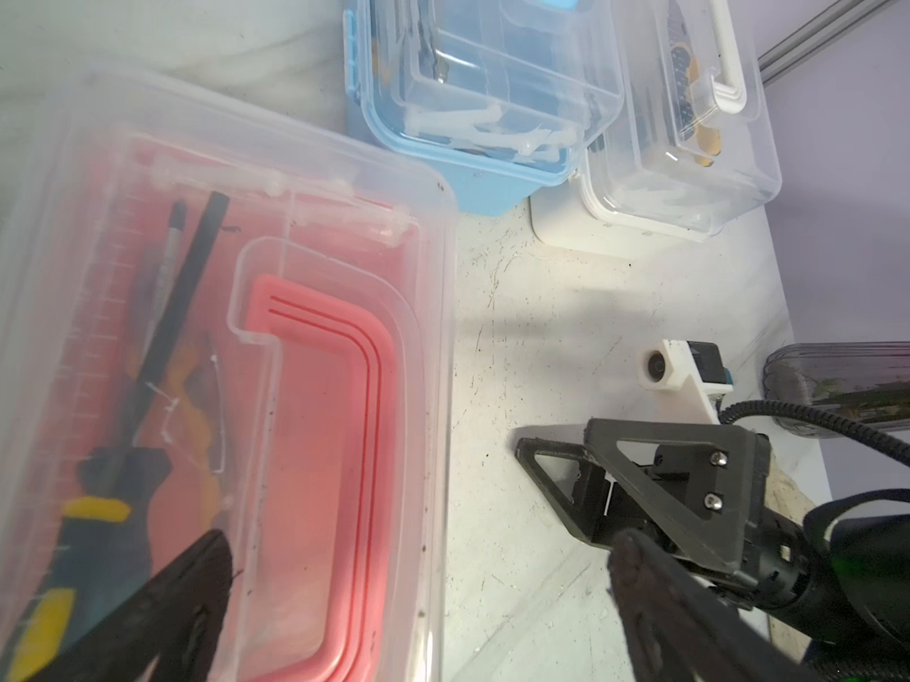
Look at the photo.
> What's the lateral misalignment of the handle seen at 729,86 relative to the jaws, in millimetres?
From here, 239 millimetres right.
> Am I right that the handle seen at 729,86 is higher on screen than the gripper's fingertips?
Yes.
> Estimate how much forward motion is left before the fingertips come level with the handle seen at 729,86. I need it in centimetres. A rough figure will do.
Roughly 29 centimetres ahead of the tips.
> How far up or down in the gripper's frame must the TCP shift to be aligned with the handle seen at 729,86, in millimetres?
Shift 117 millimetres up.
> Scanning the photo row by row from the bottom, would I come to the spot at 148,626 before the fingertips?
Yes.
